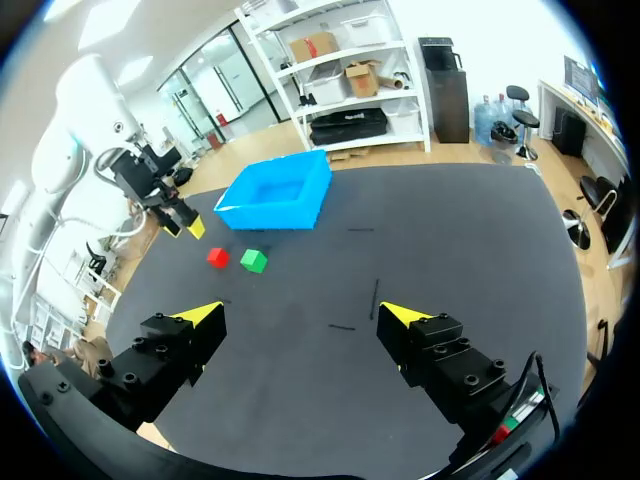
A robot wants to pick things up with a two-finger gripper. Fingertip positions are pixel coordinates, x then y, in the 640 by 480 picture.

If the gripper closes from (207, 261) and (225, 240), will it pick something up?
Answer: No

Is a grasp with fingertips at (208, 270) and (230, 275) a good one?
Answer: No

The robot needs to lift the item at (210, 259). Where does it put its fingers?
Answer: [[210, 271], [227, 248]]

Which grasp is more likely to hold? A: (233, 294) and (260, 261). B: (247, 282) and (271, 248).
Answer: B

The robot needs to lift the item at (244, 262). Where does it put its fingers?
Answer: [[249, 282], [263, 247]]

